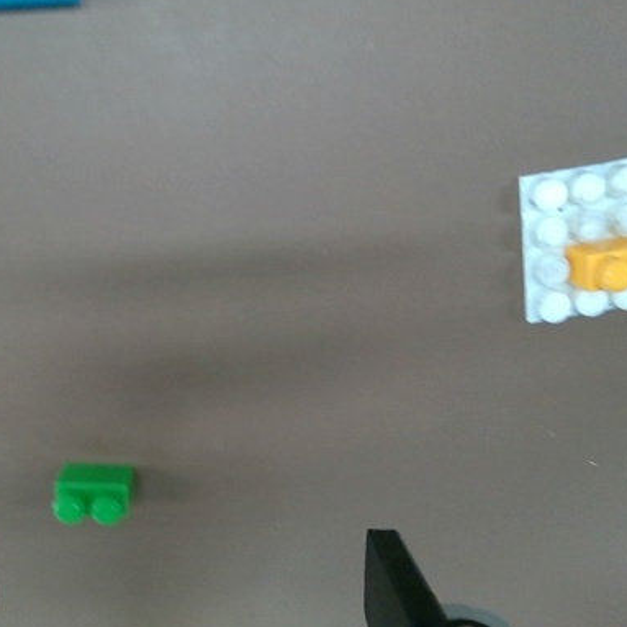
Measure the straight-line distance from the green two-stud brick @ <94, 491> to the yellow block @ <611, 264>.
0.466 m
Test: the green two-stud brick @ <94, 491> width greater than 0.1 m? True or false?
false
If I'm looking through this camera, how far away is the green two-stud brick @ <94, 491>?
0.548 m
